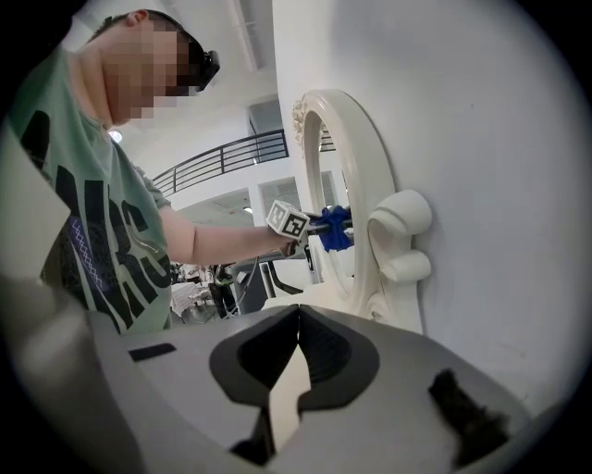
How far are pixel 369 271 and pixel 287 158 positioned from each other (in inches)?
117.94

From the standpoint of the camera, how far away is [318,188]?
0.62 metres

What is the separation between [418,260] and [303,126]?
495 mm

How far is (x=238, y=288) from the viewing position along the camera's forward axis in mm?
1035

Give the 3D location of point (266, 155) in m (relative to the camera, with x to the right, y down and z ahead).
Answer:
(-0.693, -1.795, 2.841)

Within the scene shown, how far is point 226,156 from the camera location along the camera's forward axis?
9.298 feet

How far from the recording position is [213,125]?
279.6cm

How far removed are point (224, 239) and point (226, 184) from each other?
2940mm

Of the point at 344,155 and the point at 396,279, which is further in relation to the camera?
the point at 344,155

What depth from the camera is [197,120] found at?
2.73 meters

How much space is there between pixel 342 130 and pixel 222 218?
14.937 feet

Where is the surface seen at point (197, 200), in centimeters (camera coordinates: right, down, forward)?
(-229.0, -79.5, 274.4)

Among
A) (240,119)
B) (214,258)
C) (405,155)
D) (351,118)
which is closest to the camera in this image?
(405,155)

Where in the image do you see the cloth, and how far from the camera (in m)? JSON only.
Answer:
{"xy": [333, 227], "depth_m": 0.394}

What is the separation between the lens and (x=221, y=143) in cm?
284.0

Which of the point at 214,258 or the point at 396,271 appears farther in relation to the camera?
the point at 214,258

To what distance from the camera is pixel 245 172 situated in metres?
2.70

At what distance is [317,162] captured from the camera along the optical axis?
556 millimetres
